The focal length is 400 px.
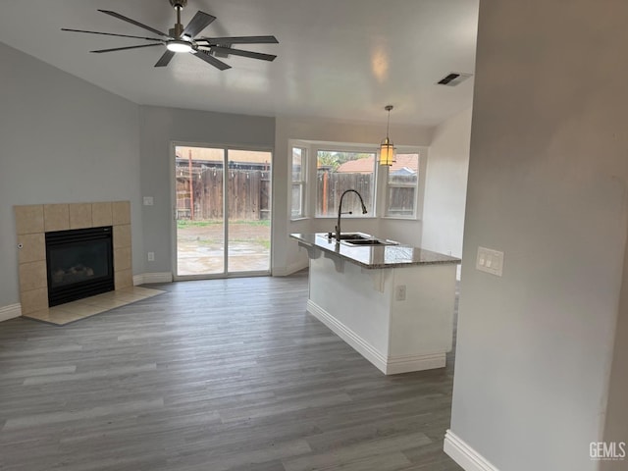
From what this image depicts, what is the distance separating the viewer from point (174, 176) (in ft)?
19.0

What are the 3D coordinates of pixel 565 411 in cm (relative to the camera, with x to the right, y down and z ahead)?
(100, 70, 161)

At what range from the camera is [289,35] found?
3.70m

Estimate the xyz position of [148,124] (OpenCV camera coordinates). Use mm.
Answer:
(-2273, -1531, 5555)

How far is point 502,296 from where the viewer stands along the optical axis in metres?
1.92

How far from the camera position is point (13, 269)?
167 inches

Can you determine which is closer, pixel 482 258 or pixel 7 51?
pixel 482 258

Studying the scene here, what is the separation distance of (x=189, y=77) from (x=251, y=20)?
160cm

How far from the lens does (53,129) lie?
14.8 feet

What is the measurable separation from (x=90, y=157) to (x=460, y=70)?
457 cm

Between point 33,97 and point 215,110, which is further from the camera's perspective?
point 215,110

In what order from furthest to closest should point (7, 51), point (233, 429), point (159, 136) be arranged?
point (159, 136) > point (7, 51) > point (233, 429)

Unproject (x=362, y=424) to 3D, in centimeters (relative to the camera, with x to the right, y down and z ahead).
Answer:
(30, 117, 250)

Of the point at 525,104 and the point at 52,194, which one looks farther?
the point at 52,194

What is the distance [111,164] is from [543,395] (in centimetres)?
526

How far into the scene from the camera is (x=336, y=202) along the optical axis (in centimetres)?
732

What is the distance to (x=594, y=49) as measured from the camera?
1477 mm

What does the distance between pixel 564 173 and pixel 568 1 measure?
66cm

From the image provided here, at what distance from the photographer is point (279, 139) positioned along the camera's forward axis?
6.21 m

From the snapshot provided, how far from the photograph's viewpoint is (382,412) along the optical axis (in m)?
2.64

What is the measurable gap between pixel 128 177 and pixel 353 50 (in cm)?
340

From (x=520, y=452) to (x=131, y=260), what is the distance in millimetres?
5206

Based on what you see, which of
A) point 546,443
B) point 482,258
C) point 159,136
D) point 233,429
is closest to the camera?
point 546,443
